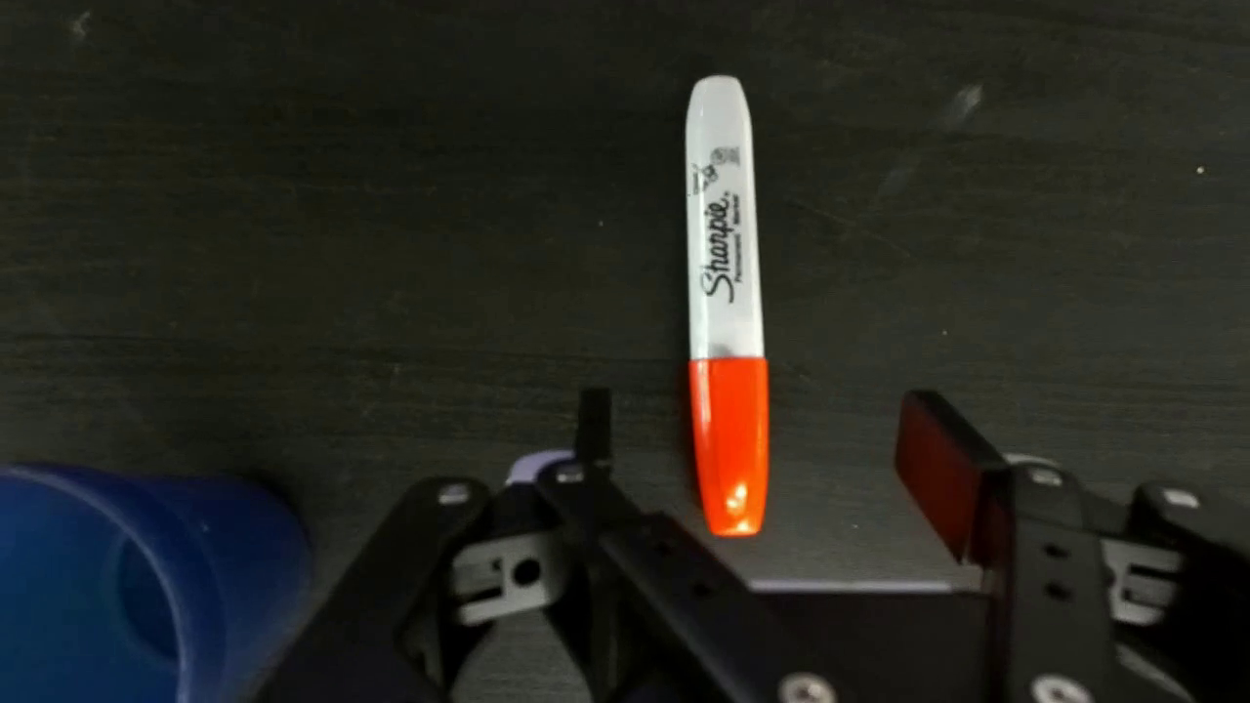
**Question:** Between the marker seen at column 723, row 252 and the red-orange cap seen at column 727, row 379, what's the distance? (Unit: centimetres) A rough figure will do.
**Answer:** 4 cm

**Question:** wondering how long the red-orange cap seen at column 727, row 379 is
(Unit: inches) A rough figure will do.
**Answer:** 2 in

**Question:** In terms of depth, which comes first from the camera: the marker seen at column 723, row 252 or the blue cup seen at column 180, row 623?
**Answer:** the blue cup

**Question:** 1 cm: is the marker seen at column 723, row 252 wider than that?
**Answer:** yes

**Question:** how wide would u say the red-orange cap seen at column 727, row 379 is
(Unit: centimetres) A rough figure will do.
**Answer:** 2 cm

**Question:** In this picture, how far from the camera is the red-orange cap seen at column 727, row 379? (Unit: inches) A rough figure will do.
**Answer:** 8 in

